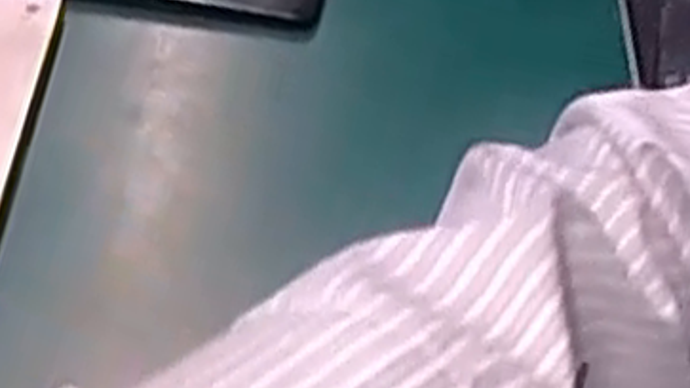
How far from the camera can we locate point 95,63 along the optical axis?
53.0cm

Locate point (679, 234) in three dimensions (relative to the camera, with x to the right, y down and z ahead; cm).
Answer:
(7.5, 0.9, 32.9)

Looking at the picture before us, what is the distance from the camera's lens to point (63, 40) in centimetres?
53.2

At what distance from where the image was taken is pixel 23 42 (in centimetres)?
52.7

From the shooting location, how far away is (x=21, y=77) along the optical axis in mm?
512

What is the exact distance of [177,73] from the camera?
53.9 centimetres

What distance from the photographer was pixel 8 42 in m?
0.528

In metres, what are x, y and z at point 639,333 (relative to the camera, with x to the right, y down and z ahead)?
(0.060, 0.028, 0.303)

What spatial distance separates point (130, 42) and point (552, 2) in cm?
17.1

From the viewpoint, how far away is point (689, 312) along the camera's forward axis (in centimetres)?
33.0

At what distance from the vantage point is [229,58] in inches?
21.67

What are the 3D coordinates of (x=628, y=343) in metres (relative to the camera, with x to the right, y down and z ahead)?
(0.058, 0.031, 0.304)

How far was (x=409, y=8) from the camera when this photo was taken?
578 mm
